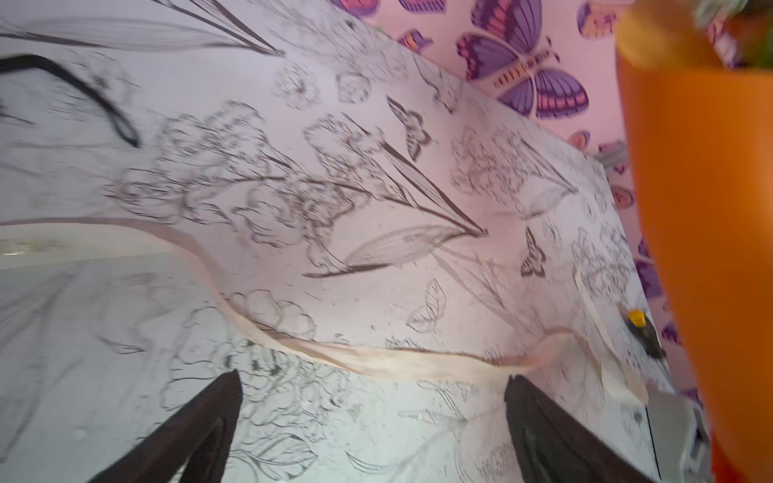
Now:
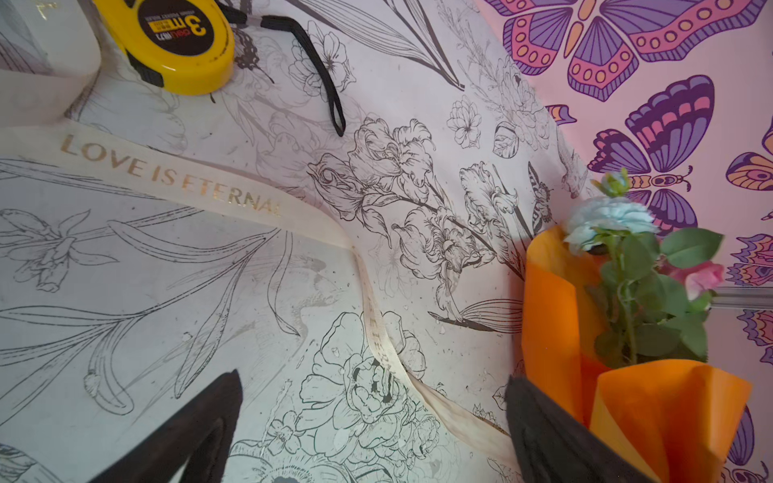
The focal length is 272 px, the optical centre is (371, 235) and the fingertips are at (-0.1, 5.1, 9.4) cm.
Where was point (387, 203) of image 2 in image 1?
[219, 191]
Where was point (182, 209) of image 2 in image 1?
out of view
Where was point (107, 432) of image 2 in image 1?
out of view
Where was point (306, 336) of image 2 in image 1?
[153, 348]
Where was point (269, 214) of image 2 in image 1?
[63, 251]
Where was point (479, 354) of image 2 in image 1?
[378, 292]
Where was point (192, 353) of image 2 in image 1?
[8, 413]
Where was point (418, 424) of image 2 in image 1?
[321, 380]
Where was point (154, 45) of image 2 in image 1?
out of view
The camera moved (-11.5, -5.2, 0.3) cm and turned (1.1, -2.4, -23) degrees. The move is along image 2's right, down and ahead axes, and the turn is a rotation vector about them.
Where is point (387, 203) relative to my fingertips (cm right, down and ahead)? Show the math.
In image 1: (219, 191)
Lens distortion: small
Without the rotation = (219, 191) rotated by (-1.1, 2.4, 23) degrees = (261, 145)
Disparity in x = 261 − 387 = -126 px
Pixels from centre = 261 − 371 = -110 px
Depth = (focal length × move right − pixels from centre × move ahead) ÷ disparity = (272 × (-11.5) − (-110) × 0.3) ÷ (-126) = (-3128 − (-33)) ÷ (-126) = -3095 ÷ (-126) = 24.6 cm
Right of the camera = (x − centre x) × depth ÷ focal length = (387 − 371) × 24.6 ÷ 272 = 1.4 cm
Down from the camera = (y − centre y) × depth ÷ focal length = (203 − 235) × 24.6 ÷ 272 = -2.9 cm
Offset = (right, down, depth) − fingertips = (1.4, -2.9, 24.6) − (-0.1, 5.1, 9.4) = (1.5, -8.0, 15.2) cm
Between the fingers? no
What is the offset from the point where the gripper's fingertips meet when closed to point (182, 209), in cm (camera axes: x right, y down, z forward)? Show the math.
In image 1: out of view, so can't triangulate
Estimated depth ≈ 16.2 cm
Right of the camera = (x − centre x) × depth ÷ focal length = (182 − 371) × 16.2 ÷ 272 = -11.3 cm
Down from the camera = (y − centre y) × depth ÷ focal length = (209 − 235) × 16.2 ÷ 272 = -1.5 cm
Offset = (right, down, depth) − fingertips = (-11.3, -1.5, 16.2) − (-0.1, 5.1, 9.4) = (-11.2, -6.6, 6.8) cm
Between the fingers? no
